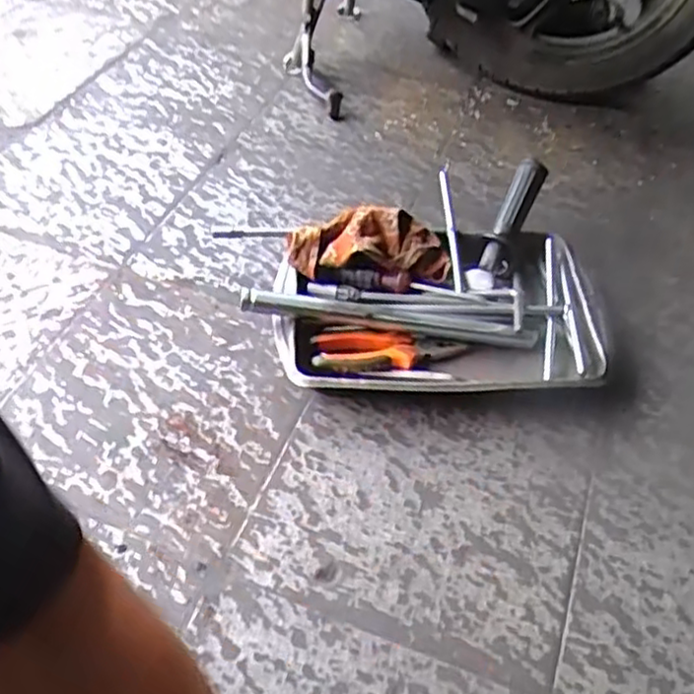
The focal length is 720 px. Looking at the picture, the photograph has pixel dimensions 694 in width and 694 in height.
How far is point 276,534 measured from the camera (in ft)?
2.16

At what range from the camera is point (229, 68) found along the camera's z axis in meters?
1.20

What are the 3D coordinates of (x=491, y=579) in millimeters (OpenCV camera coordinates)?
(128, 206, 636)

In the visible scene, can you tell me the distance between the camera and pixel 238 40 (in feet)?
4.14

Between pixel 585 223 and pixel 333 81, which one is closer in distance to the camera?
pixel 585 223

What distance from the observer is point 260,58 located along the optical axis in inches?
48.19

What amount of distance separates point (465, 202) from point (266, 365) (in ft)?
1.30

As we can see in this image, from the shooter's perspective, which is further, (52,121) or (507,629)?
(52,121)

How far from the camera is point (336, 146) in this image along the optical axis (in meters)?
1.05

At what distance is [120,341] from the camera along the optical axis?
0.80 metres

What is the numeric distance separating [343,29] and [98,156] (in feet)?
1.63

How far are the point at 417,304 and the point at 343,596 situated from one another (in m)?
0.33

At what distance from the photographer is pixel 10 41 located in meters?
1.22

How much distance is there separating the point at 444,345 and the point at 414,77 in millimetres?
577

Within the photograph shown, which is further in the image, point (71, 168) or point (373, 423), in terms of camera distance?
point (71, 168)

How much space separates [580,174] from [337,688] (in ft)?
2.49

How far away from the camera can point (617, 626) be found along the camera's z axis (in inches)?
24.06

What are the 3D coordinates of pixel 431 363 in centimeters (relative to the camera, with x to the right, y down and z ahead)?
(9.2, 1.8, 78.5)

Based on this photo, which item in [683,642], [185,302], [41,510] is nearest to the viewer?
[41,510]

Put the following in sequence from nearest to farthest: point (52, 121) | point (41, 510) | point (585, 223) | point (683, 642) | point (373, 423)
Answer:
1. point (41, 510)
2. point (683, 642)
3. point (373, 423)
4. point (585, 223)
5. point (52, 121)

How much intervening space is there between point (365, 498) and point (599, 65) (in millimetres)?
709

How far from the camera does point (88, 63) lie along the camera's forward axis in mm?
1193

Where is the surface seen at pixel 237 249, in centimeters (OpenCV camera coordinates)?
(-13.8, -12.2, 90.1)
